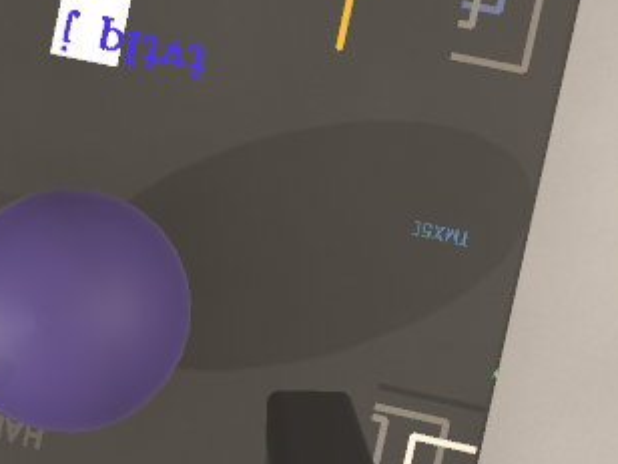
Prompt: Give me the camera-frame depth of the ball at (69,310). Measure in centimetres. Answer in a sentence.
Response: I'd say 16 centimetres.

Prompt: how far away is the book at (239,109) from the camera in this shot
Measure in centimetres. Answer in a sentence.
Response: Its depth is about 20 centimetres.

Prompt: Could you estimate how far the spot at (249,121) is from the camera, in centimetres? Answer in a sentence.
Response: It's about 20 centimetres away.

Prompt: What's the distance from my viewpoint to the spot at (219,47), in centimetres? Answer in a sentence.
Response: The camera is 20 centimetres from the spot at (219,47).

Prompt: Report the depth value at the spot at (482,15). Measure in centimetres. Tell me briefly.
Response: About 20 centimetres from the camera.

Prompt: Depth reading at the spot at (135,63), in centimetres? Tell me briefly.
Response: Roughly 20 centimetres.

